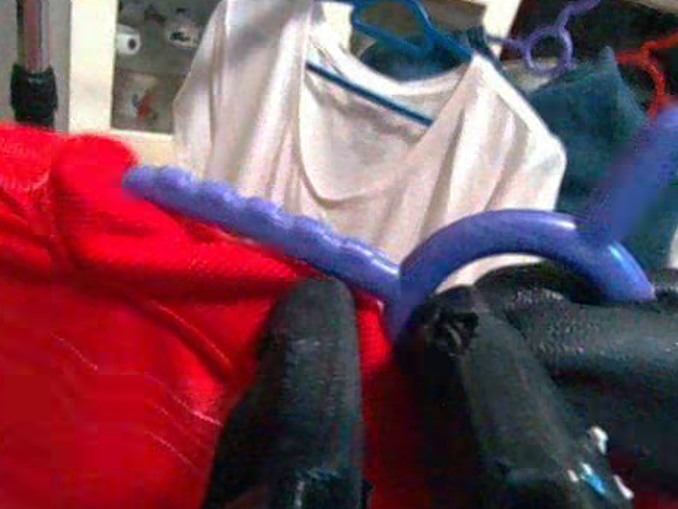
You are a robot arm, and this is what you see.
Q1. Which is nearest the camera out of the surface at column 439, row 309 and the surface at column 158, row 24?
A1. The surface at column 439, row 309.

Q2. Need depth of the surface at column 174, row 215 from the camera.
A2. About 11.4 cm.

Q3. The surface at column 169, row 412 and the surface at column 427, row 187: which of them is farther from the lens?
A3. The surface at column 427, row 187.

